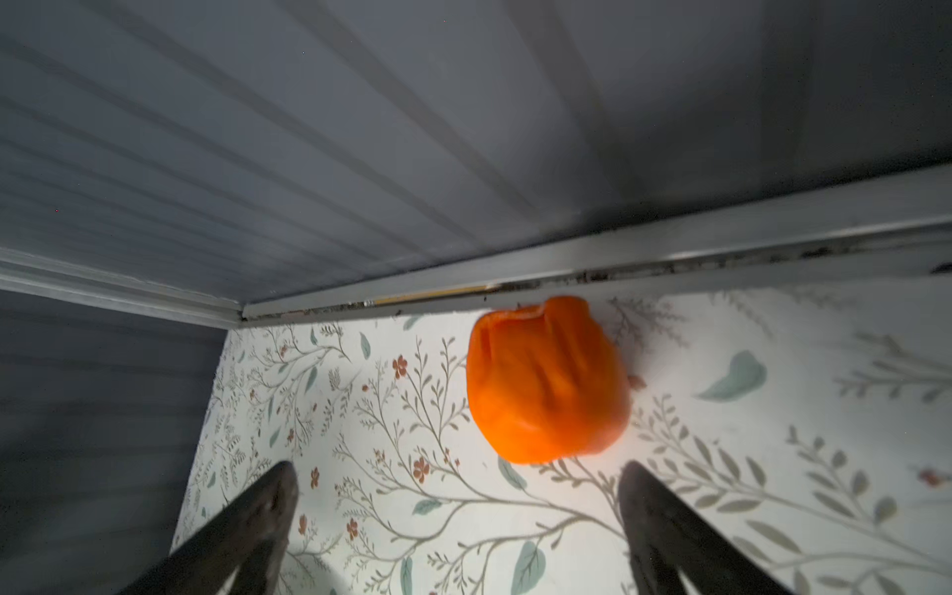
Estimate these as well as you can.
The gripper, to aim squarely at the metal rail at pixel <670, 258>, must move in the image up.
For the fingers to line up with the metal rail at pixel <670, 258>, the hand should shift 5 in to the right.
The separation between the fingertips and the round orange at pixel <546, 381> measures 2 in.
